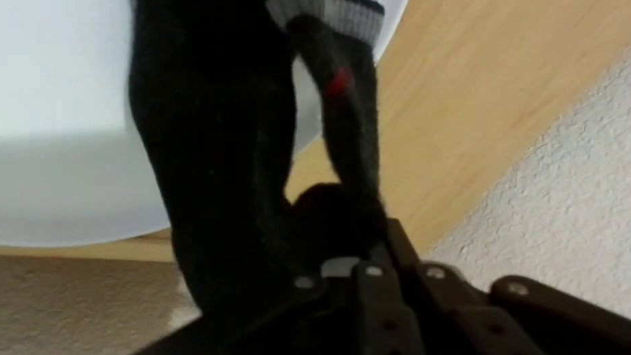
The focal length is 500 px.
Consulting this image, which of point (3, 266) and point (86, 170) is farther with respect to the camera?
point (3, 266)

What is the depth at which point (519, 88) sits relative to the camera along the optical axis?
1.297 ft

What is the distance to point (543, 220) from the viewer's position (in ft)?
1.522

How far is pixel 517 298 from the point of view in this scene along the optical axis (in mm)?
118

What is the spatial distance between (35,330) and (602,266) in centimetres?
46.8

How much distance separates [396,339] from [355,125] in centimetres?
6.9

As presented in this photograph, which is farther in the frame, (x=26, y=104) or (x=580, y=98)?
(x=580, y=98)

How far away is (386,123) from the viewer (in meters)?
0.349

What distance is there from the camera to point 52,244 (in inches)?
9.66

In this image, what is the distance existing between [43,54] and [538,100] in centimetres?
36.7

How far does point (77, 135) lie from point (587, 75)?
15.61 inches

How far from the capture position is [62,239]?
24.6cm

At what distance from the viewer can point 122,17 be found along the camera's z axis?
19.8cm

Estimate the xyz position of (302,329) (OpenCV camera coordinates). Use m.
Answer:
(-0.003, 0.036, 0.117)

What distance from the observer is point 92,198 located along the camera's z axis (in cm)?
24.8

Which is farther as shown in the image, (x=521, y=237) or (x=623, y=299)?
(x=521, y=237)

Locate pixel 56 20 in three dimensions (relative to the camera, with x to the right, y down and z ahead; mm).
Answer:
(-99, -60, 187)

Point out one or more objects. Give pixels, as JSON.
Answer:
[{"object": "black sock", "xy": [209, 102]}]
